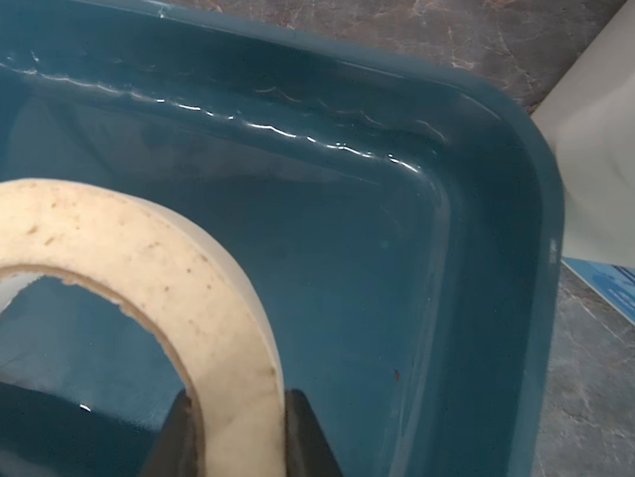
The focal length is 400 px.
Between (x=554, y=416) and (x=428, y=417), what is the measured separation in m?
0.066

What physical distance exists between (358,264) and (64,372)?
177mm

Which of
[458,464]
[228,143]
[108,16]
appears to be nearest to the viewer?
[108,16]

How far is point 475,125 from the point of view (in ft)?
0.591

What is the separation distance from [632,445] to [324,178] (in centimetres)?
19.3

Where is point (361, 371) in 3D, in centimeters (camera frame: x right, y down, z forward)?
(2.0, 6.4, 23.1)

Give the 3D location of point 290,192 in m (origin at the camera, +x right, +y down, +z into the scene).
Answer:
(-0.016, -0.025, 0.229)

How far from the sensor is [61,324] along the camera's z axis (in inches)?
8.51

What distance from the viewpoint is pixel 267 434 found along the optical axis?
8.6 centimetres

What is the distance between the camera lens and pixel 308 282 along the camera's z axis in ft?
0.752

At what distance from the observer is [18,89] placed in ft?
0.699

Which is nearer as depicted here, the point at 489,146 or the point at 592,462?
the point at 489,146

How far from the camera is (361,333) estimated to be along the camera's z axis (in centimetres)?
23.1

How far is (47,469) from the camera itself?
0.214 meters

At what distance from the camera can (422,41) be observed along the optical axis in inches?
9.53

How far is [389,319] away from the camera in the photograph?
233mm

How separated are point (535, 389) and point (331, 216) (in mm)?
111

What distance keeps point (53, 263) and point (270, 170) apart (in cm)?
15.5

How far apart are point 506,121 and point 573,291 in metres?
0.116

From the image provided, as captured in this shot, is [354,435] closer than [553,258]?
No

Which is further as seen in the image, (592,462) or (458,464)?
(592,462)

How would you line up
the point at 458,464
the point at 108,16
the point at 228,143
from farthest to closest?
the point at 228,143
the point at 458,464
the point at 108,16

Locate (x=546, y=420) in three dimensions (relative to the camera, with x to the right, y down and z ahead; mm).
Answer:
(110, 83, 242)
